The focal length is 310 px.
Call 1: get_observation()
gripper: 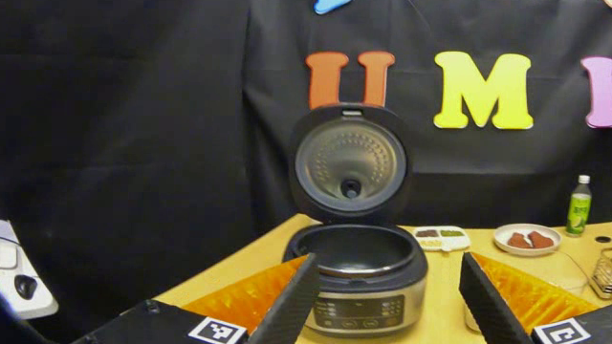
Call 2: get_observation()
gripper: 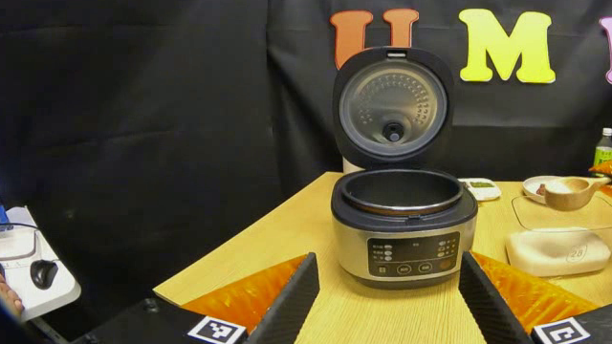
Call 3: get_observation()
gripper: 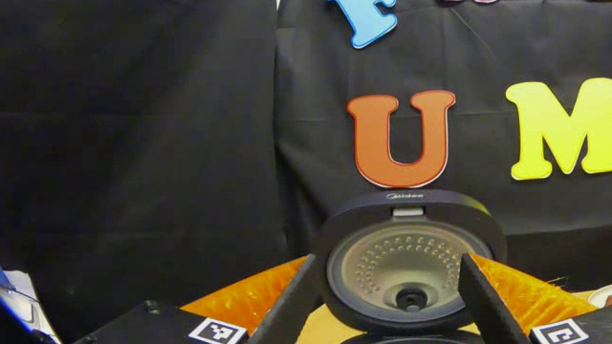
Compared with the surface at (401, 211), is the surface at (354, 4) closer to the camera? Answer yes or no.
no
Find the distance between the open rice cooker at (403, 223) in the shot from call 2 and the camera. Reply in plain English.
From where the picture was taken, the open rice cooker at (403, 223) in the shot from call 2 is about 375 millimeters away.
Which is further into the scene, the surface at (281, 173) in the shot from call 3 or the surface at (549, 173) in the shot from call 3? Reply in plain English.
Between the surface at (549, 173) in the shot from call 3 and the surface at (281, 173) in the shot from call 3, the one that lies farther from the camera is the surface at (281, 173) in the shot from call 3.
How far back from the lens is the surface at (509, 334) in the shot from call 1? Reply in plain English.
The camera's distance to the surface at (509, 334) in the shot from call 1 comes out to 74 millimeters.
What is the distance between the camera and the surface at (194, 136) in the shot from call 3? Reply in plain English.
Measured from the camera, the surface at (194, 136) in the shot from call 3 is 800 millimeters away.
